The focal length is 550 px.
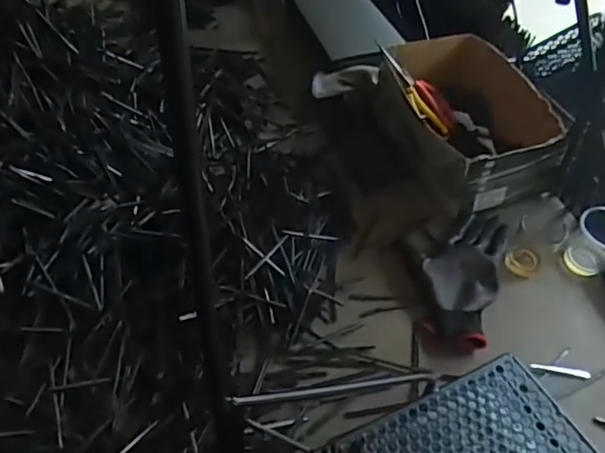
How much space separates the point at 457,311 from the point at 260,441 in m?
0.289

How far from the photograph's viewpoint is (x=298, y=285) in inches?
26.78

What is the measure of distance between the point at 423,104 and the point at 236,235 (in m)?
0.399

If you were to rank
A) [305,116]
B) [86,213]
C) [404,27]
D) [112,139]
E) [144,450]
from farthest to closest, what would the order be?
1. [404,27]
2. [305,116]
3. [112,139]
4. [86,213]
5. [144,450]

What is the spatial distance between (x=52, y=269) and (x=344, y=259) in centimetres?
36.4

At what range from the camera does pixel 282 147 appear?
88.6 centimetres

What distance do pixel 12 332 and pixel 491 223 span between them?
0.625 m

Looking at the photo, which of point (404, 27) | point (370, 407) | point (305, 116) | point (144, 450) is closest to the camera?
point (144, 450)

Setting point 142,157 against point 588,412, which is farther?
point 142,157

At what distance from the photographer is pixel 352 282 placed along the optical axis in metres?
0.715

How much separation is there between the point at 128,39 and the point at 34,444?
28.86 inches

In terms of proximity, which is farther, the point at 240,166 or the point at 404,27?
the point at 404,27

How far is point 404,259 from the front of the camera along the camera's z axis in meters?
0.729

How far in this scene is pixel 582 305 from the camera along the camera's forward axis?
0.727m

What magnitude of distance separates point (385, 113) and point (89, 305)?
55.9 cm

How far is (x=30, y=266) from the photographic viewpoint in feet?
2.102

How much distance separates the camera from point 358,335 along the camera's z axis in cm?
67.2

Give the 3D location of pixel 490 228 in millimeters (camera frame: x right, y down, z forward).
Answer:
(258, 2, 766)

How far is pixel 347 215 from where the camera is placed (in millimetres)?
801

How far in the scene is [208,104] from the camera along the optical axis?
2.849 feet

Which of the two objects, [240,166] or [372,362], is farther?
[240,166]

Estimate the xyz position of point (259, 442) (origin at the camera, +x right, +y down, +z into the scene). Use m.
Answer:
(-0.045, 0.225, 0.572)

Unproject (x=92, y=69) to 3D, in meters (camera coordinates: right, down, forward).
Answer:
(-0.322, -0.242, 0.836)
